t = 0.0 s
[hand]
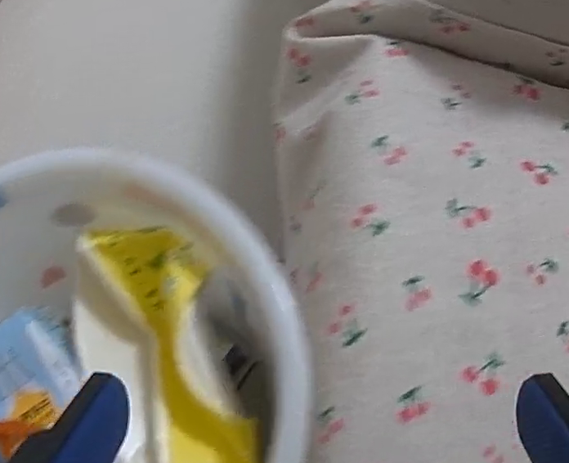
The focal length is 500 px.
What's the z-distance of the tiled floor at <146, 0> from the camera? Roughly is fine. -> The camera's distance to the tiled floor at <146, 0> comes out to 68 centimetres.
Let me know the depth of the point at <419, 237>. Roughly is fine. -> From the lens, the point at <419, 237> is about 18 centimetres away.
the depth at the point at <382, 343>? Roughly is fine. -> The range from the camera to the point at <382, 343> is 16 centimetres.
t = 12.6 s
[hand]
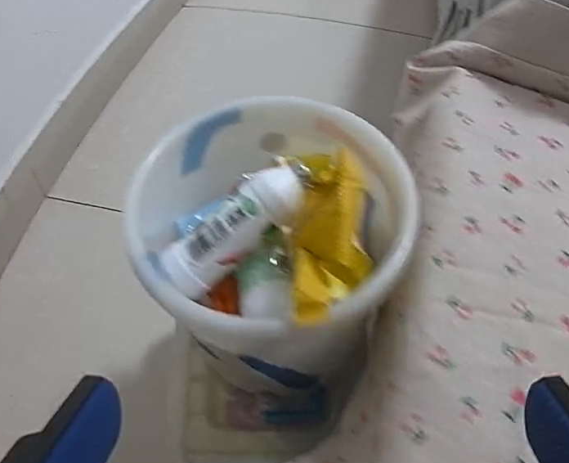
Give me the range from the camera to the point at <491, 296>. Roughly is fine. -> Seen from the camera, the point at <491, 296> lies at a depth of 26 centimetres.
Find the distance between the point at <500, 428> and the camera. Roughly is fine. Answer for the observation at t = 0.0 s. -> The z-distance from the camera to the point at <500, 428> is 15 centimetres.
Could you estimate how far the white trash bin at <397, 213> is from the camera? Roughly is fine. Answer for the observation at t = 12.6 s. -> The camera depth at the white trash bin at <397, 213> is 31 centimetres.
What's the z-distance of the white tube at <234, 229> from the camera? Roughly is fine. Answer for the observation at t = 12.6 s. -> The camera sees the white tube at <234, 229> at a depth of 30 centimetres.
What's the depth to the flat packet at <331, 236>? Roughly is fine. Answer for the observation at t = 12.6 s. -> Along the camera's viewing axis, the flat packet at <331, 236> is 27 centimetres out.
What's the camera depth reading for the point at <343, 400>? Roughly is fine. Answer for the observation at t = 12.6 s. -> The point at <343, 400> lies at roughly 42 centimetres from the camera.
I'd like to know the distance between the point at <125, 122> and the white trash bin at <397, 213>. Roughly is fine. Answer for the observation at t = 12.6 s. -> A straight line from the point at <125, 122> to the white trash bin at <397, 213> would be 62 centimetres long.
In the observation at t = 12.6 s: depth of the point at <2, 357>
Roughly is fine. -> Relative to the camera, the point at <2, 357> sits at a depth of 55 centimetres.
